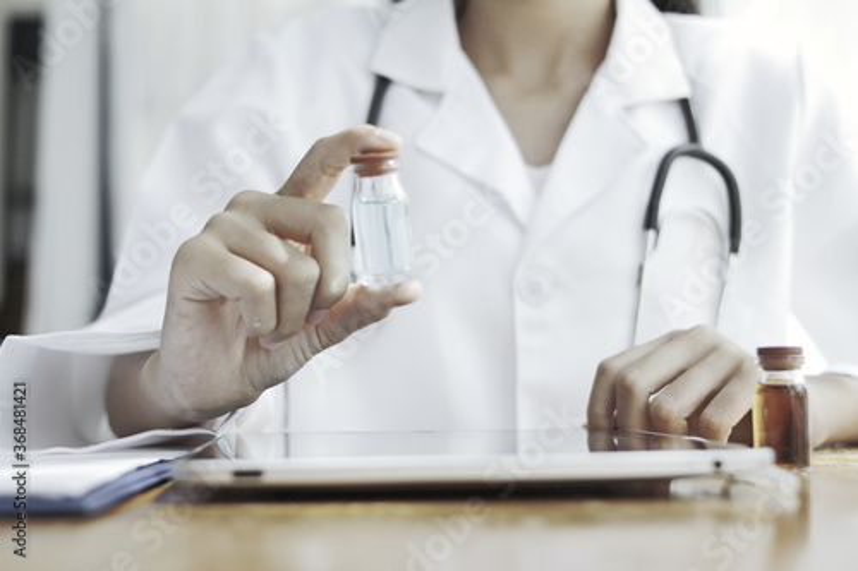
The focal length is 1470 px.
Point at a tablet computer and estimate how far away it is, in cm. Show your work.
Position in the image: (457, 460)
Opposite edges: (174, 465), (771, 455)
Size in pixels = sqrt((771 - 174)**2 + (465 - 455)**2) = 597 px
Real size ~ 21.4 cm
Distance from the camera = focal length * real size / size in pixels = 1470 * 21.4 / 597 = 52.7 cm
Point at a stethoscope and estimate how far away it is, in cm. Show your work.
Position in the image: (652, 199)
Opposite edges: (378, 86), (738, 234)
Size in pixels = sqrt((738 - 378)**2 + (234 - 86)**2) = 389 px
Real size ~ 23.1 cm
Distance from the camera = focal length * real size / size in pixels = 1470 * 23.1 / 389 = 87.3 cm
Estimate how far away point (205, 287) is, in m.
0.643
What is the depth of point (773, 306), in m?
0.880
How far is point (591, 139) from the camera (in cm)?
88.7
